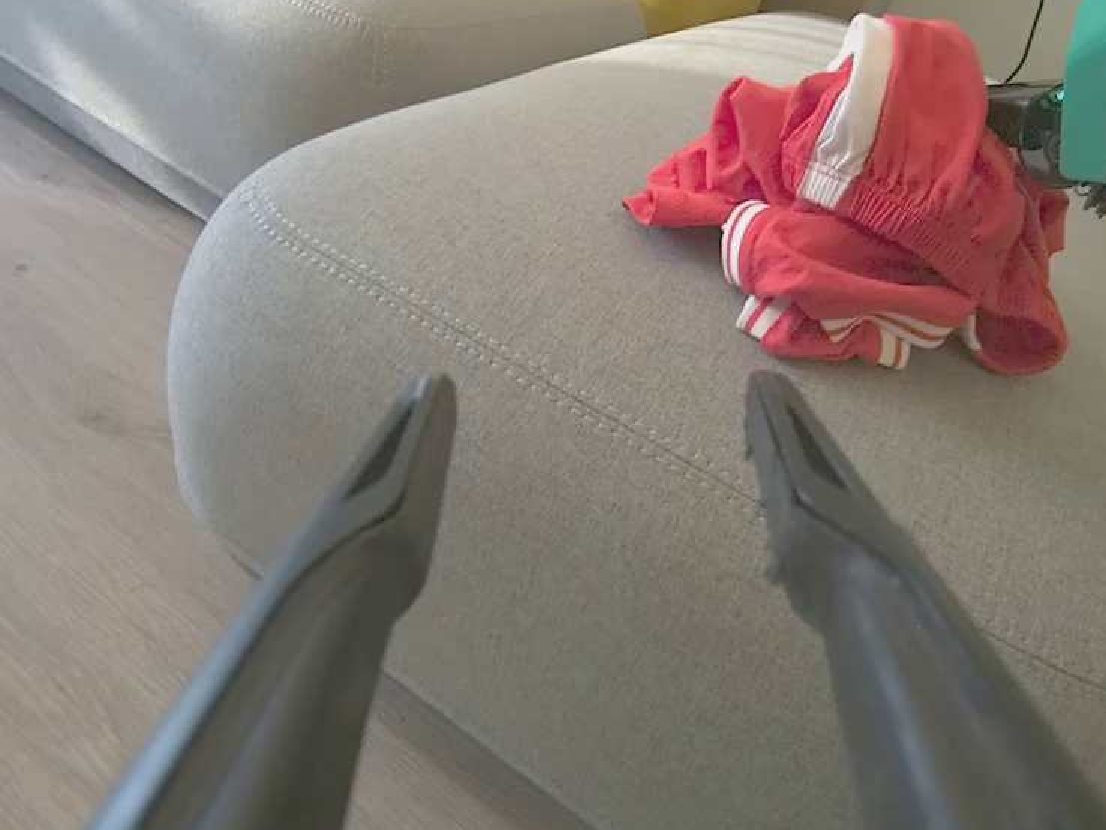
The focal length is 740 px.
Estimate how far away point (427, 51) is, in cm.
65.5
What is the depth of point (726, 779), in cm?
30.5
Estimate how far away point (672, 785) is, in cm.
32.2
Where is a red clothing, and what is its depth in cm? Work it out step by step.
Pixel: (886, 219)
Edges: (737, 319), (1012, 150)
Span in pixels = √((1012 - 737)² + (319 - 150)²) = 323 px
True span ≈ 13.6 cm
Distance = focal length × true span / span in pixels = 740 × 13.6 / 323 = 31.2 cm
